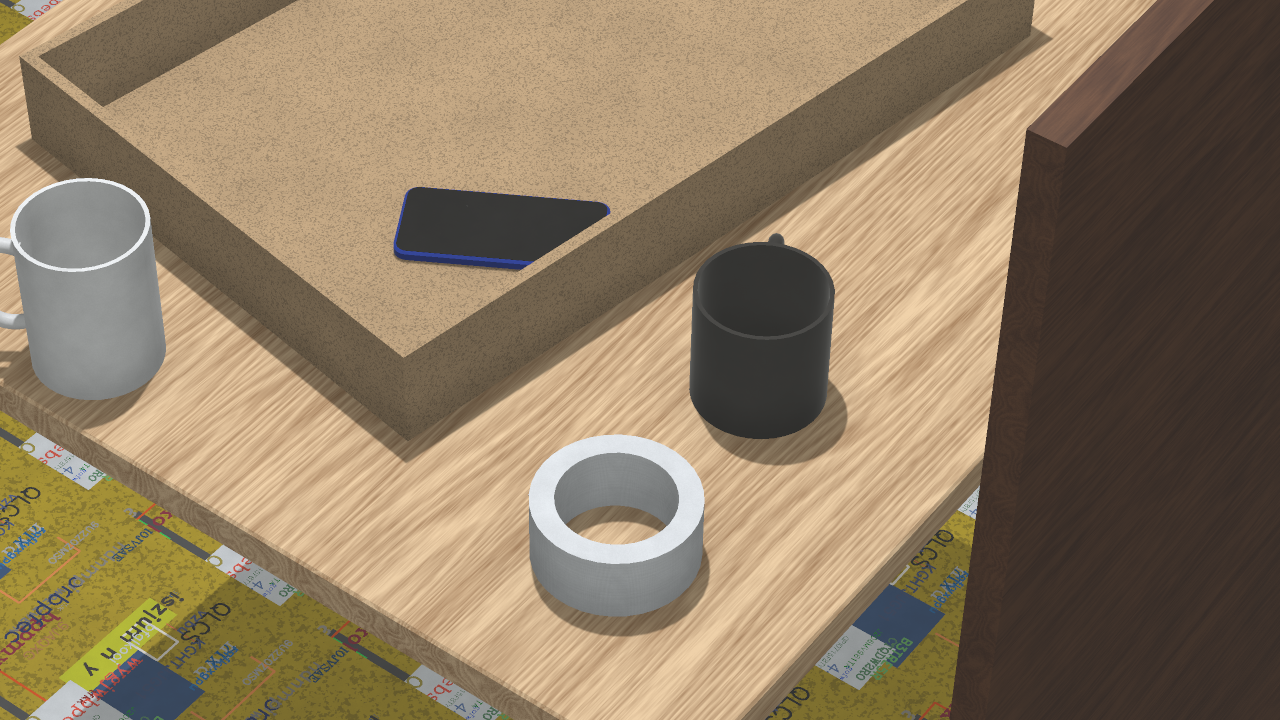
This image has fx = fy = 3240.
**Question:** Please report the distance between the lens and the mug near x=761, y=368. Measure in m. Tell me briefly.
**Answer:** 2.03 m from the camera.

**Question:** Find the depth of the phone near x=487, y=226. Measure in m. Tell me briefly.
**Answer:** Roughly 2.19 m from the viewpoint.

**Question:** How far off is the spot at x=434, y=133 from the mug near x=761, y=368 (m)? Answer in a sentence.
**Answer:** I'd say 0.37 m.

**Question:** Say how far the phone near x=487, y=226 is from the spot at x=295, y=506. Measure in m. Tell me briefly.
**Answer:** Around 0.27 m, point to point.

